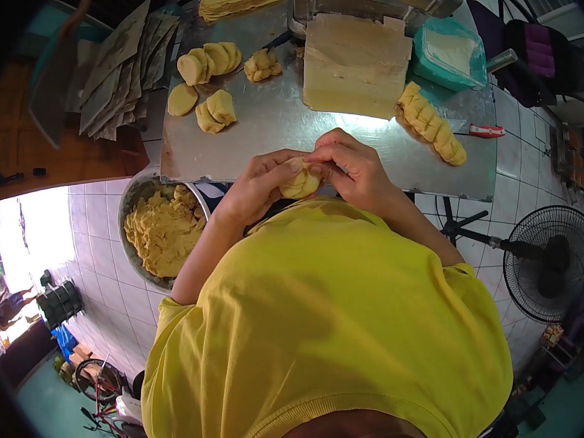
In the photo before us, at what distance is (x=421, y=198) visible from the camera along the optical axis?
93.4 cm

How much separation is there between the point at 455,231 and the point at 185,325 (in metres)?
1.191

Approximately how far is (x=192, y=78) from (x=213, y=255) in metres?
0.293

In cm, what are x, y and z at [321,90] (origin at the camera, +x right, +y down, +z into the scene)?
(4.4, -21.1, 32.2)

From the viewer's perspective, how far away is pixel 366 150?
0.229m

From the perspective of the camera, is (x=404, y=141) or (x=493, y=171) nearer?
(x=404, y=141)

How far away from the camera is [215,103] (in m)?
0.312

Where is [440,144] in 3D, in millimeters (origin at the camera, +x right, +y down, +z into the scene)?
(258, -134, 316)

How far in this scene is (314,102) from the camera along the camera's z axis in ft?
1.106

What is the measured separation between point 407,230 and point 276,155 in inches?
7.49

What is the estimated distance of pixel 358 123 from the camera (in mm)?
344

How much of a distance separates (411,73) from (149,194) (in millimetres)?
824

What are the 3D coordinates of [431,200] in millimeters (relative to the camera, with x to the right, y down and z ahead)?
(688, -95, 957)

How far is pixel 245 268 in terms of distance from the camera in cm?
20.1

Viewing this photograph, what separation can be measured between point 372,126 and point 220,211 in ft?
0.916

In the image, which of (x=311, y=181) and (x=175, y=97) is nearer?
(x=311, y=181)

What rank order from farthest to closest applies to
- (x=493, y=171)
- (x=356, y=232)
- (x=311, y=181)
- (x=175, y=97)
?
(x=493, y=171)
(x=175, y=97)
(x=311, y=181)
(x=356, y=232)

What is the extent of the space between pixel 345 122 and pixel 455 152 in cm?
21.0

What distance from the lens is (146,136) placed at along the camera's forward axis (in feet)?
3.144

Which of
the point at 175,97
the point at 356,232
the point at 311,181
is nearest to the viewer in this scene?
the point at 356,232

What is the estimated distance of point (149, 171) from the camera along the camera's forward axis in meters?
0.588

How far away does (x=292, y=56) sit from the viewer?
1.097ft

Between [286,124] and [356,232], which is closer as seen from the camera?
[356,232]
